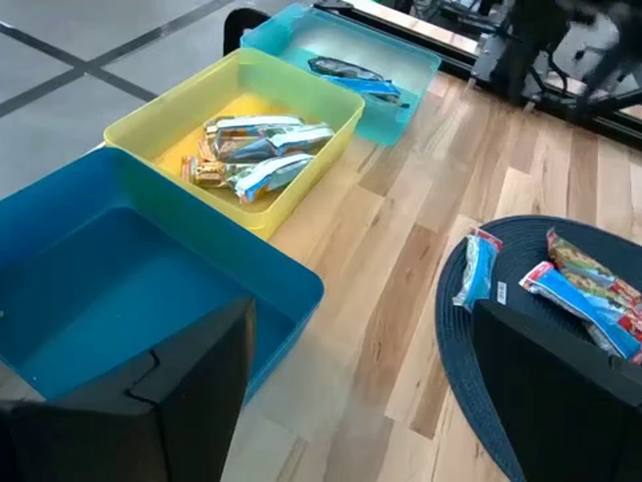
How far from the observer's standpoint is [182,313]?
384 millimetres

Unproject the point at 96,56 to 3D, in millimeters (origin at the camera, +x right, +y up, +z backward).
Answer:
(-1051, 864, -2056)

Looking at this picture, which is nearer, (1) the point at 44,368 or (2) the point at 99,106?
(1) the point at 44,368

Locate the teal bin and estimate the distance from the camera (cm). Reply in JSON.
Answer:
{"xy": [417, 54], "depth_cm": 69.5}

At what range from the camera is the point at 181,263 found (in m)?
0.418

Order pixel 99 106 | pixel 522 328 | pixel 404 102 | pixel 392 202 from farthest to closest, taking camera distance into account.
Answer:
pixel 99 106 → pixel 404 102 → pixel 392 202 → pixel 522 328

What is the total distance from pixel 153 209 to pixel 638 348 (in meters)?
0.503

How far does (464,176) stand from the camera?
584 millimetres

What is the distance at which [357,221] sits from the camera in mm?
494

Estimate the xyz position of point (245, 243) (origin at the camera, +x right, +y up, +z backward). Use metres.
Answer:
(-0.065, -0.002, -0.378)

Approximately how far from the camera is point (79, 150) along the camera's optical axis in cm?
163.6

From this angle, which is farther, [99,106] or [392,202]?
[99,106]

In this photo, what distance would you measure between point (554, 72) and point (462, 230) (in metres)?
0.471

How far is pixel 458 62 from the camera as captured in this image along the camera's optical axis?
766 mm

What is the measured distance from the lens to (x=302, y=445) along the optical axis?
1.081 feet

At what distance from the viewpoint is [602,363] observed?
0.069 metres

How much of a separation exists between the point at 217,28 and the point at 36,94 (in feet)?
3.407

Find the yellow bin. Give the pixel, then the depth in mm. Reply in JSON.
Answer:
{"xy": [170, 114], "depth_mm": 490}

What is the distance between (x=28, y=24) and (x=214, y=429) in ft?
8.893
